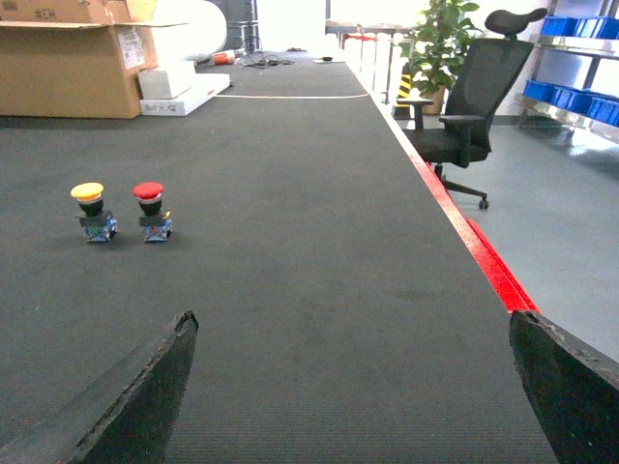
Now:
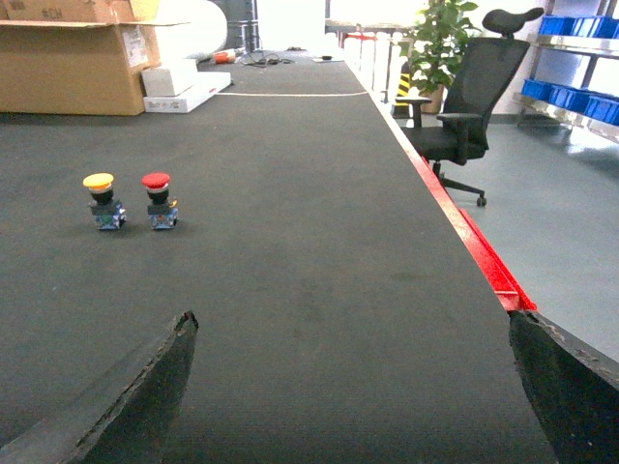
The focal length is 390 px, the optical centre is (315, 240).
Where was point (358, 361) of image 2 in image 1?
[363, 391]
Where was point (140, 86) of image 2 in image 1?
[136, 88]
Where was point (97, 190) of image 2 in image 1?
[85, 201]
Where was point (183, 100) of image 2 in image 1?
[180, 102]
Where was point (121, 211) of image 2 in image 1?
[112, 222]
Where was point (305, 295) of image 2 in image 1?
[305, 315]
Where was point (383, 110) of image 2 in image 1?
[384, 112]
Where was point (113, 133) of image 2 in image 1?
[108, 137]
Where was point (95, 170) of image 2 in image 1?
[85, 178]
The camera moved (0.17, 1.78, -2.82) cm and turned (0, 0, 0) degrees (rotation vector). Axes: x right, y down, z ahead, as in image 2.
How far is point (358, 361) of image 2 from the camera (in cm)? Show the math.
Same point in image 1: (363, 391)
Lens distortion: small
Corrected for the turn = (363, 391) rotated by (0, 0, 0) degrees = (363, 391)
Parallax in y = 391 - 361 = 30 px
Pixels from centre = 391 - 240 = 151 px
Depth = (focal length · move down - pixels from centre · move ahead) / parallax = (390 · 1.78 - 151 · (-2.82)) / 30 = (694.2 - (-425.82)) / 30 = 1120.02 / 30 = 37.3 cm
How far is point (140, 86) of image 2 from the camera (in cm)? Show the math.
Same point in image 1: (136, 88)
Lens distortion: small
Corrected for the turn = (136, 88) rotated by (0, 0, 0) degrees = (136, 88)
Parallax in x = 136 - 140 = -4 px, too small to triangulate
Depth ≈ 116.5 cm
